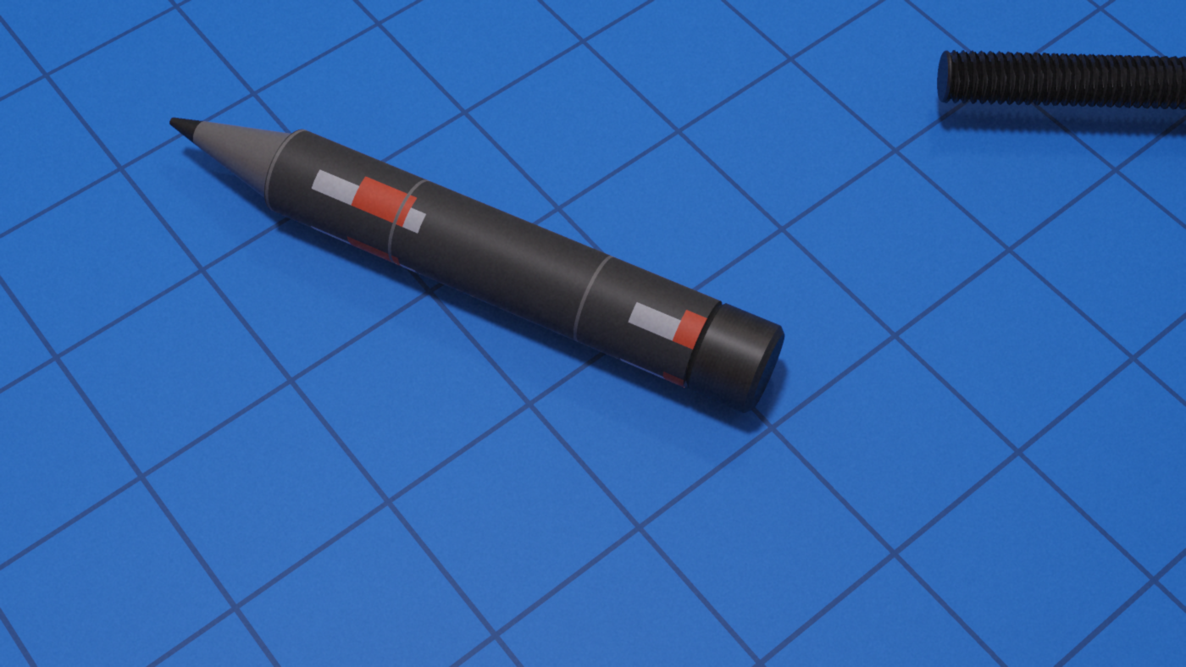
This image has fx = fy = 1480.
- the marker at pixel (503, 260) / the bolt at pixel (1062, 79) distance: 10.9 centimetres
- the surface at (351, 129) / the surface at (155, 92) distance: 3.9 centimetres
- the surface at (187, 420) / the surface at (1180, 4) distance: 20.9 centimetres
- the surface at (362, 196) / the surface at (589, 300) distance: 4.4 centimetres
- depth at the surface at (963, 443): 24.7 centimetres
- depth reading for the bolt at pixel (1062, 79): 27.1 centimetres
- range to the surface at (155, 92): 28.5 centimetres
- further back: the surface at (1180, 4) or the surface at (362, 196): The surface at (1180, 4)
